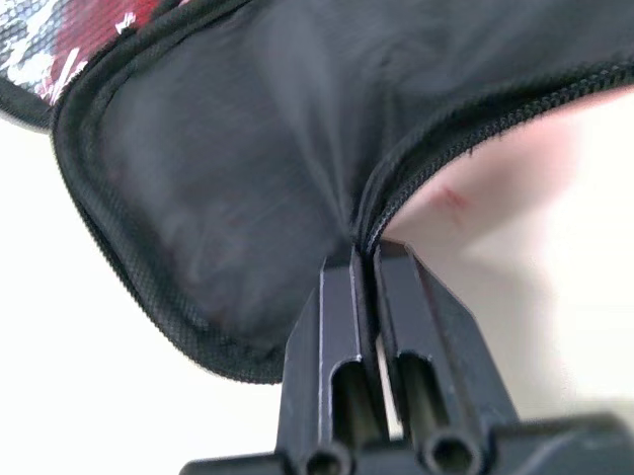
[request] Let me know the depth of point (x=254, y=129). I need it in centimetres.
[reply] Its depth is about 12.4cm.
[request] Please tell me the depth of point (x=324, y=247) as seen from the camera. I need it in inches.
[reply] Point (x=324, y=247) sits about 4.2in away.
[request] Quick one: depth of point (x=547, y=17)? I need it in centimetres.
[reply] Approximately 11.0cm.
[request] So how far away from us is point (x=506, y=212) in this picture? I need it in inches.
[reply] Looks like 4.3in.
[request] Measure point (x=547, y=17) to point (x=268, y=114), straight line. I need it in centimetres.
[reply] I get 8.3cm.
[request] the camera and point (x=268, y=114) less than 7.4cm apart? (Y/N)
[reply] N
